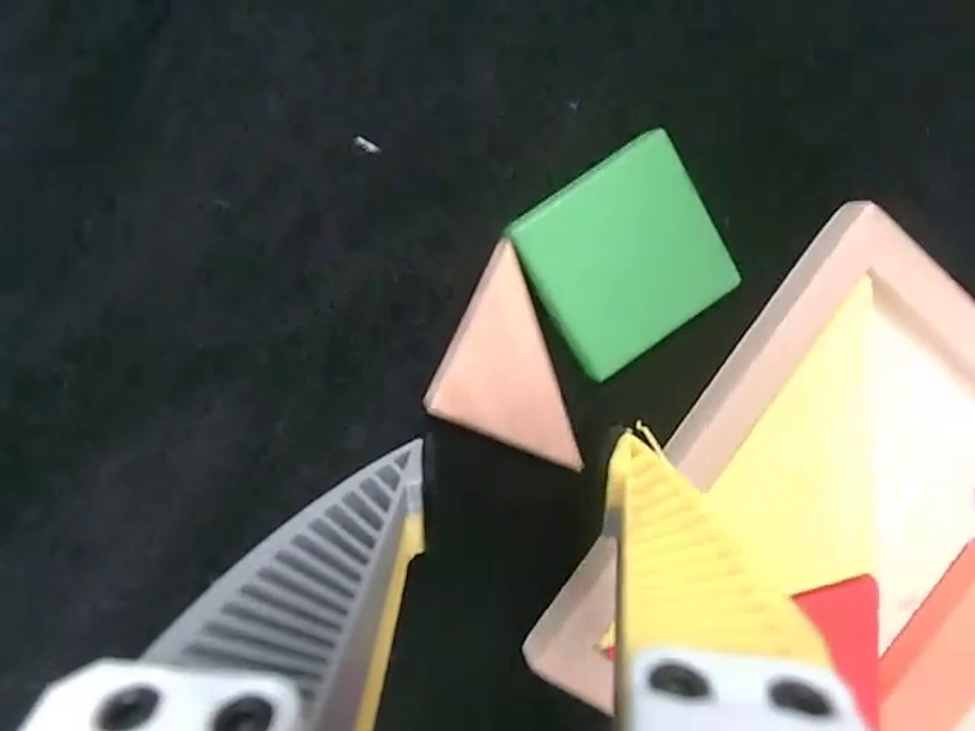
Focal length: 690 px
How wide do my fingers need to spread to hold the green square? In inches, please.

Just about 1.4 in.

